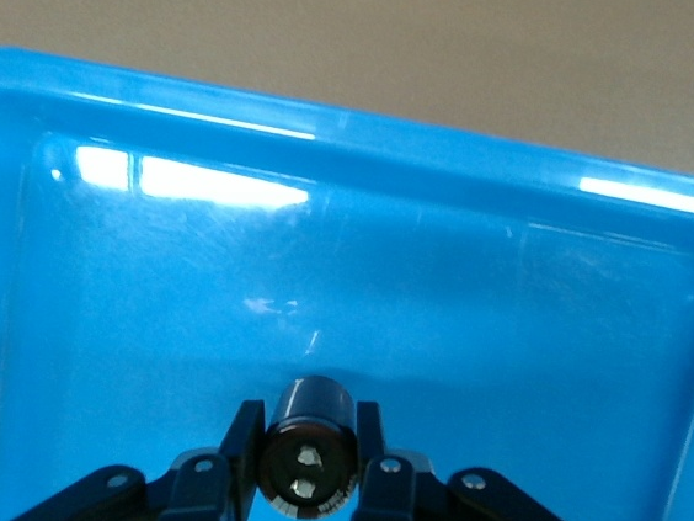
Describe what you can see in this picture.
A black two-jawed gripper reaches in from the bottom edge, with a dark cylindrical part that has two metal terminals on its end sitting between its jaws. Behind it is a shiny blue plastic tray with bright light reflections and a few scuff marks. A plain tan surface shows beyond the tray's edge at the top.

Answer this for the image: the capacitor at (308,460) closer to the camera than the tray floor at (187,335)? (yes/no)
yes

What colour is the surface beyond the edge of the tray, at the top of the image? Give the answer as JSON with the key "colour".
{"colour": "tan"}

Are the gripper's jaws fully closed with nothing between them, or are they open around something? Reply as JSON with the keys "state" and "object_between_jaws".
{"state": "open", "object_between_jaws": true}

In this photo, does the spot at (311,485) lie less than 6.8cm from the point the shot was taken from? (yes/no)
no

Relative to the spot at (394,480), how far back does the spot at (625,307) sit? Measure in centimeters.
approximately 8.0cm

